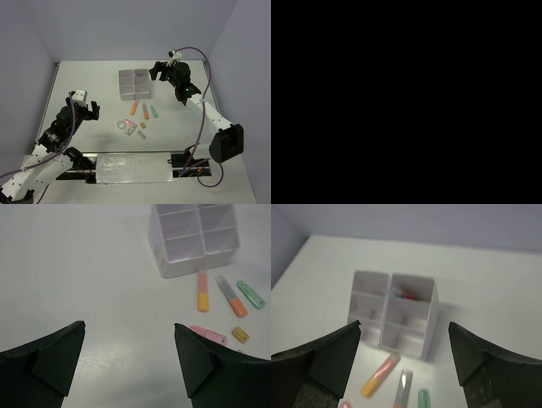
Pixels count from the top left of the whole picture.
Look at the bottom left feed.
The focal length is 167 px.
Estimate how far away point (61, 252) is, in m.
0.45
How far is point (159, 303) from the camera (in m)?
0.41
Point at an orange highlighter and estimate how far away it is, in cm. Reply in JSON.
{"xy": [202, 292], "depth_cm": 40.7}
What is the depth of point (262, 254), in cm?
47.8
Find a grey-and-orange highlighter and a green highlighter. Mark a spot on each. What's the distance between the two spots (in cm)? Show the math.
Grey-and-orange highlighter: at (231, 295), depth ≈ 40.8 cm
Green highlighter: at (251, 294), depth ≈ 41.7 cm
Difference across the image ≈ 5.6 cm
Depth difference = 41.7 - 40.8 = 0.9 cm
Total distance = √(difference across the image² + depth difference²) = √(5.6² + 0.9²) = 5.7 cm
